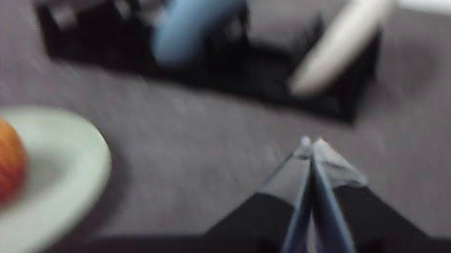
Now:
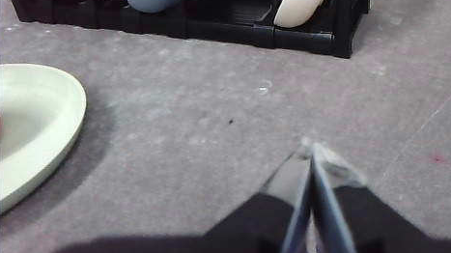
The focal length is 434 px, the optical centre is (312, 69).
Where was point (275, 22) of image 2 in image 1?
[286, 86]
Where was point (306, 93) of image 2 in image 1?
hidden
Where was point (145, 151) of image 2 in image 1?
[158, 206]
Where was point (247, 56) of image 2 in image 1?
[257, 115]
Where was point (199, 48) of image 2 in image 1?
[214, 105]
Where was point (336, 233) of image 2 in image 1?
on the gripper
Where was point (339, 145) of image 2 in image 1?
hidden
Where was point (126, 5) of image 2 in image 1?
[151, 56]
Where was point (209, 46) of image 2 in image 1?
[222, 102]
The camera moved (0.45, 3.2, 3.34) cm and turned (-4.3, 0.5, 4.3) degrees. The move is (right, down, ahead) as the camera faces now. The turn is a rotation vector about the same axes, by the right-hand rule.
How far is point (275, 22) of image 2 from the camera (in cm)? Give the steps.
Same point in image 1: (286, 86)
Lens distortion: small
With the camera's turn undone = (286, 86) rotated by (4.3, -0.5, -4.3) degrees = (282, 55)
Parallax in y = 55 - 22 = 33 px
Pixels from centre = 55 - 69 = -14 px
Depth = (focal length * move down - pixels from centre * move ahead) / parallax = (434 * 3.2 - (-14) * 3.34) / 33 = (1388.8 - (-46.76)) / 33 = 1435.56 / 33 = 43.5 cm
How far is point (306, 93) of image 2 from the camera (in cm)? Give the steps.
Same point in image 1: hidden, so can't triangulate
Depth: about 38.0 cm
